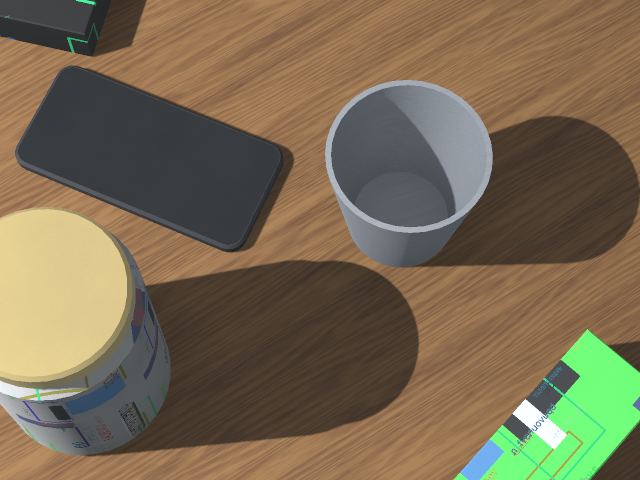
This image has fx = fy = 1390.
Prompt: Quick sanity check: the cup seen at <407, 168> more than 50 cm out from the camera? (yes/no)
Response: yes

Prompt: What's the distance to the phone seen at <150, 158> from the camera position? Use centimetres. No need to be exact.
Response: 79

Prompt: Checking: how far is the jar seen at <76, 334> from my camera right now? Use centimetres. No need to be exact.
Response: 61

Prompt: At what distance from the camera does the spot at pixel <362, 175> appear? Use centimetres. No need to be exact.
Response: 77

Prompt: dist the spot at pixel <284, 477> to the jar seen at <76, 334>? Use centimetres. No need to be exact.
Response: 17

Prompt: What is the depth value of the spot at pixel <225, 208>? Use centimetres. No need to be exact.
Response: 78

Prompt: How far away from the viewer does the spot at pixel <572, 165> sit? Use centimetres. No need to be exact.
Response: 79

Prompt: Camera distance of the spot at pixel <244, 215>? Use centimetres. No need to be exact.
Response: 77

